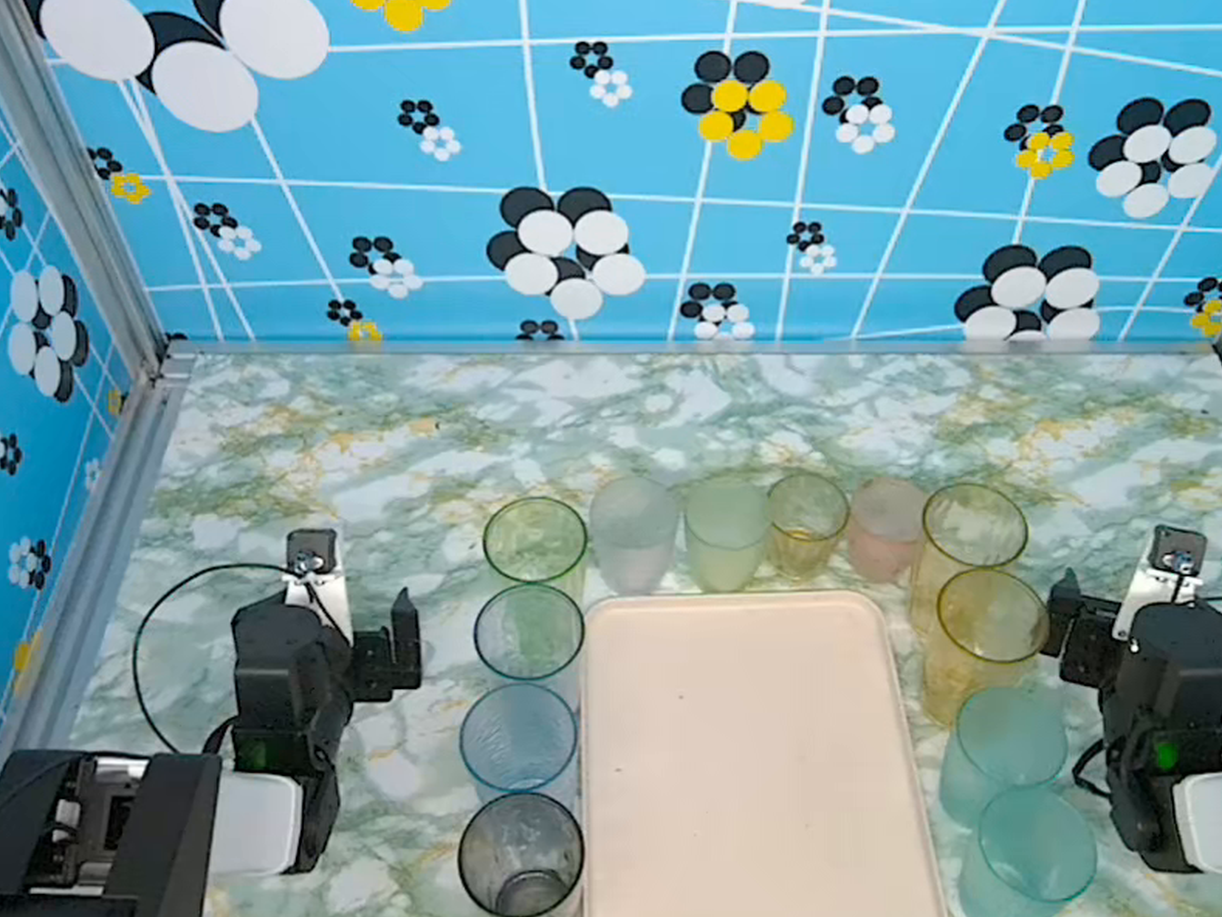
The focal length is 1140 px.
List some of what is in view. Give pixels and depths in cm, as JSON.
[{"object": "dark grey clear glass", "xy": [521, 869], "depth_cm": 86.4}, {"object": "teal glass", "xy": [1024, 868], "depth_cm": 87.3}, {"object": "blue clear glass", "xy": [522, 734], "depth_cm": 86.4}]
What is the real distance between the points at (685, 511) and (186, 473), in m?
0.51
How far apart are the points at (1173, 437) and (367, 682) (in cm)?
81.8
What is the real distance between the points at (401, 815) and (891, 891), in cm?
38.4
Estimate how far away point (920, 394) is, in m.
1.20
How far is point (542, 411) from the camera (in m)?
1.18
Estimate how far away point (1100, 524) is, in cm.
108.9
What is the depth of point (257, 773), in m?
0.67
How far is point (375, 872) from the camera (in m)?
0.88
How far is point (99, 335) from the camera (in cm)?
119.4
